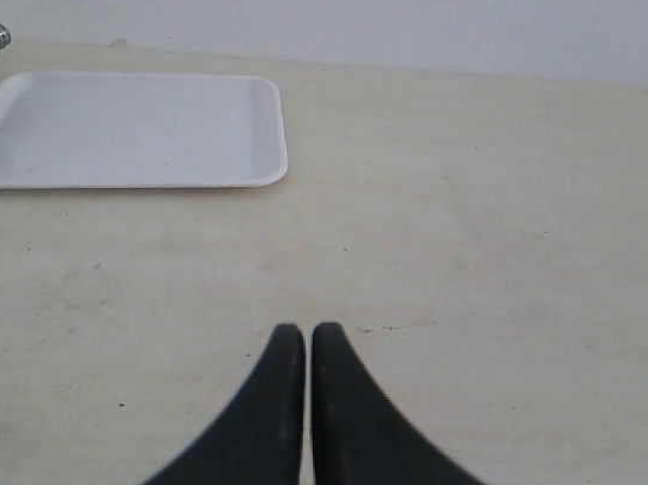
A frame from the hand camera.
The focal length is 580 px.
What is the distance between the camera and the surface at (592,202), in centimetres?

48.0 centimetres.

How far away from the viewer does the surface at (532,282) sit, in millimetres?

398 millimetres.

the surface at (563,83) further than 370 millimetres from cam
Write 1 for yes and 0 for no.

1

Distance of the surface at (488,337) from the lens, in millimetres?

356 millimetres.

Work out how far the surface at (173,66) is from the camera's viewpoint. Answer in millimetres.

627 millimetres.

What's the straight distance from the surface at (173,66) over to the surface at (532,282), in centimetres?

43.9 centimetres.

